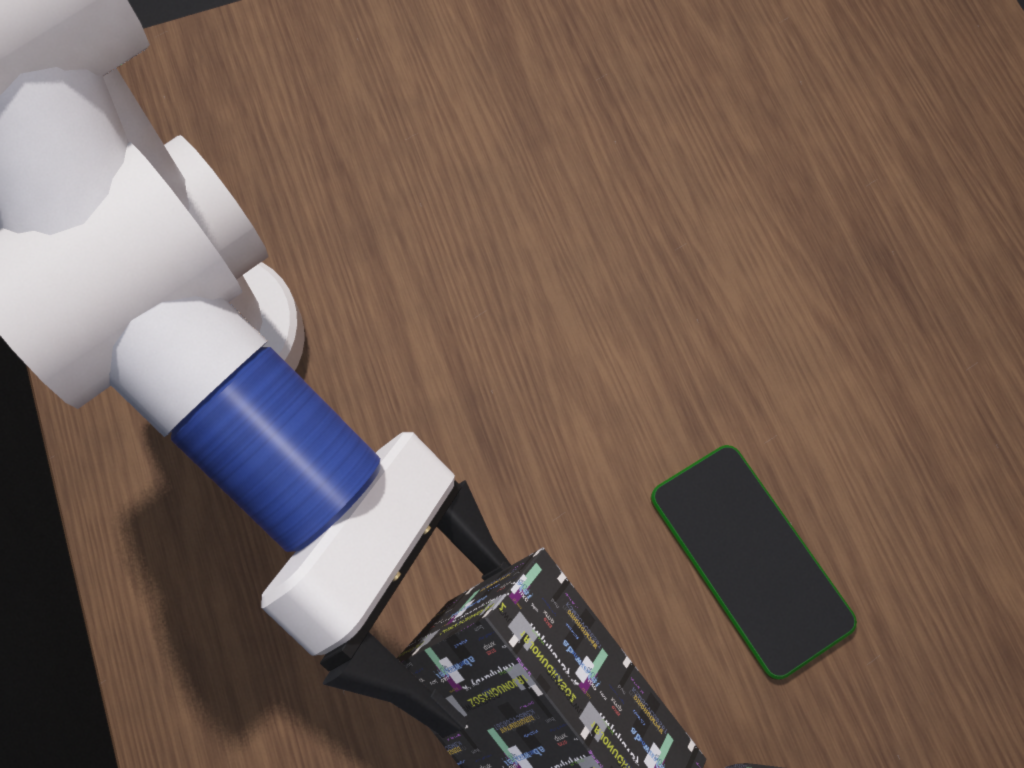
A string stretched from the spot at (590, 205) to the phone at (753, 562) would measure 0.28 m.
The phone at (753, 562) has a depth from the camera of 0.65 m.
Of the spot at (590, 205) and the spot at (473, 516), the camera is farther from the spot at (590, 205).
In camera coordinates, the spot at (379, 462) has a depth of 0.47 m.
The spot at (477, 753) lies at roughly 0.49 m from the camera.
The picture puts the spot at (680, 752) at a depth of 0.50 m.
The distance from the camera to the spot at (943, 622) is 0.65 m.
